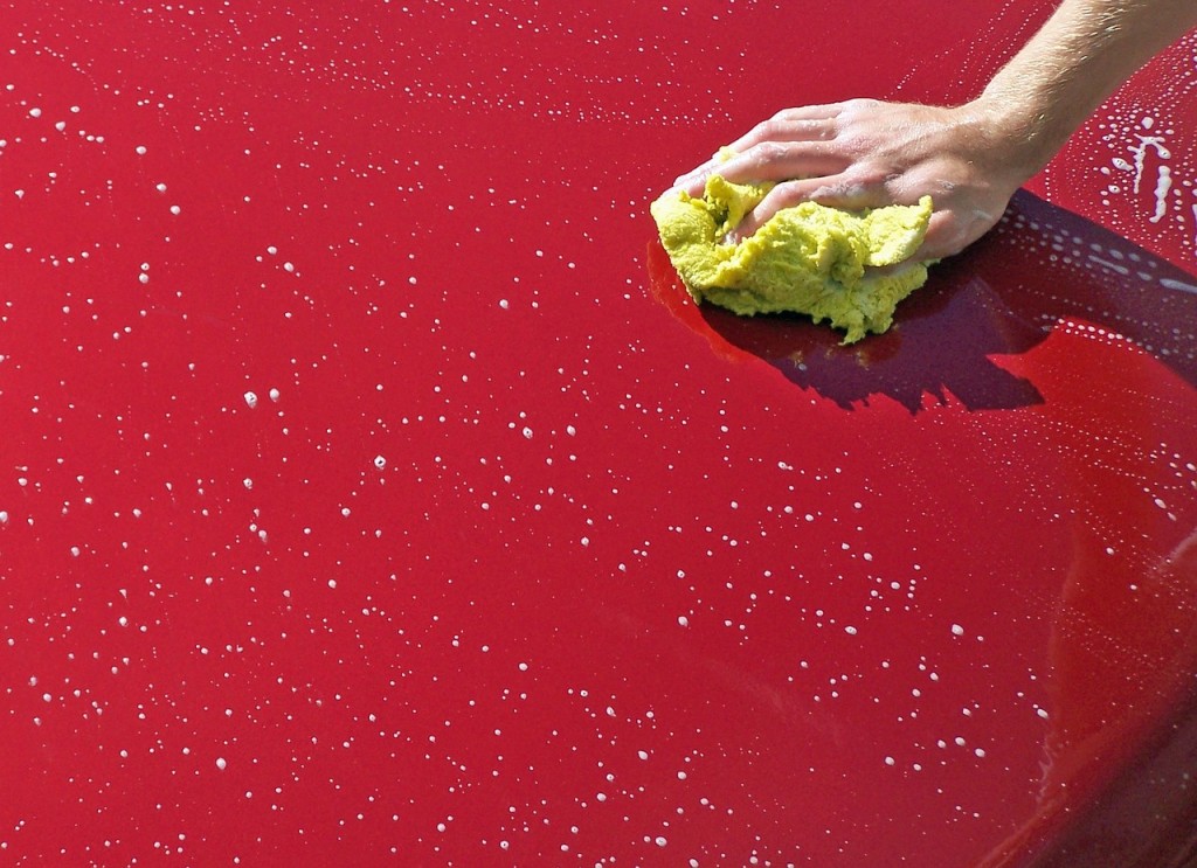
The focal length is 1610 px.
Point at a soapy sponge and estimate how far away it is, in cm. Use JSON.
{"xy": [795, 256], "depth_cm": 77.6}
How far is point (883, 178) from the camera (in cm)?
80.2
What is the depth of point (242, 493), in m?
0.708
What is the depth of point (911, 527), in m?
0.743
